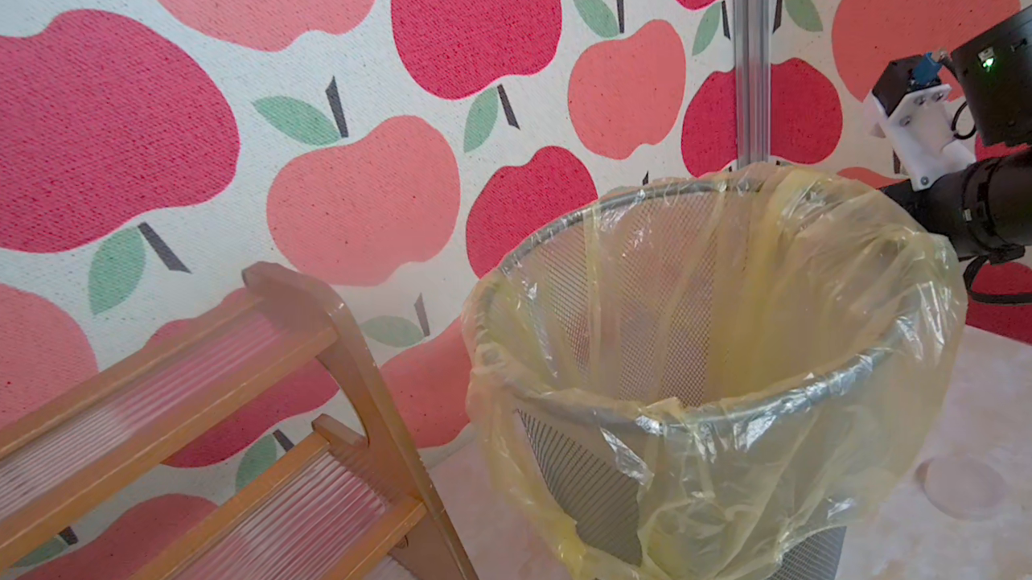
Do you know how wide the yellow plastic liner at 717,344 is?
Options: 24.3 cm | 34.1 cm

24.3 cm

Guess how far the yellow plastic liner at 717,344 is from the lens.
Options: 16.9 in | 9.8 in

16.9 in

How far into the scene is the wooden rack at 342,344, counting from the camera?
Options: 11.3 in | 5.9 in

11.3 in

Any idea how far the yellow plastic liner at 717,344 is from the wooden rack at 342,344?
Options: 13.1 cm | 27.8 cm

27.8 cm

